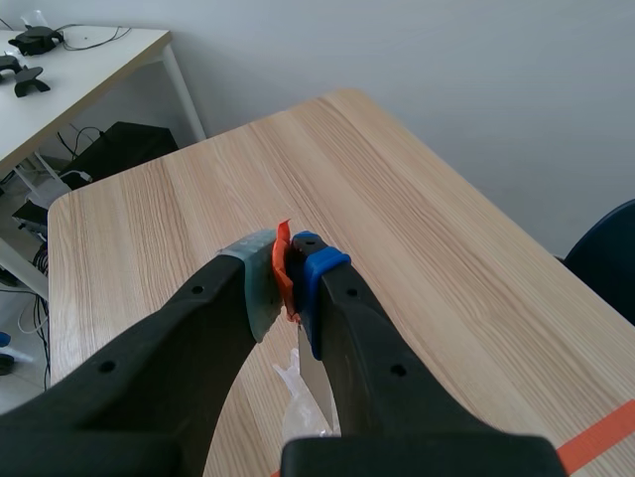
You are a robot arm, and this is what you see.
[request] Determine the distance from the surface at column 367, row 139 to the surface at column 425, row 252. (Unit: centimetres) Tell me briefly.
[reply] Roughly 25.9 centimetres in a straight line.
[request] From the camera, how far is the surface at column 367, row 139, in centimetres? Tell me briefly.
[reply] Estimated at 67.7 centimetres.
[request] Please compare the surface at column 425, row 252 and the surface at column 211, row 154 and say which is nearer to the camera. Answer in a sentence.
[reply] The surface at column 425, row 252 is closest.
[request] how far between the surface at column 188, row 119 and the surface at column 210, row 121
(Unit: centimetres) Tell me briefly.
[reply] Close to 7.5 centimetres.
[request] What is the distance between the camera and the surface at column 210, row 121, in centimetres? Tell me briefly.
[reply] Depth: 131.0 centimetres.
[request] What's the distance from my viewpoint to the surface at column 439, row 323, in centimetres? Tell me briefly.
[reply] Approximately 44.6 centimetres.
[request] Estimate depth: the surface at column 188, row 119. (Unit: centimetres) Answer in a sentence.
[reply] That's 127.1 centimetres.
